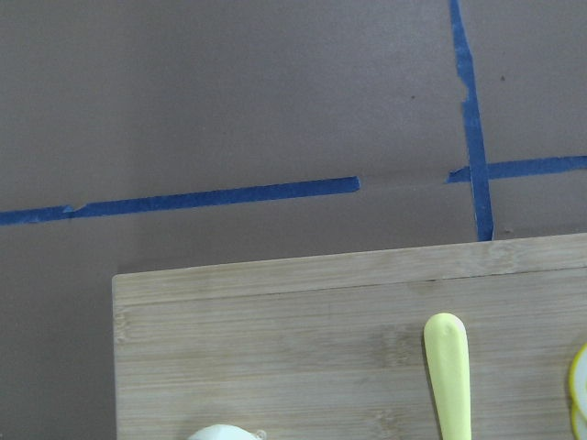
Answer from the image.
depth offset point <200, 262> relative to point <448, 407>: 2.0 inches.
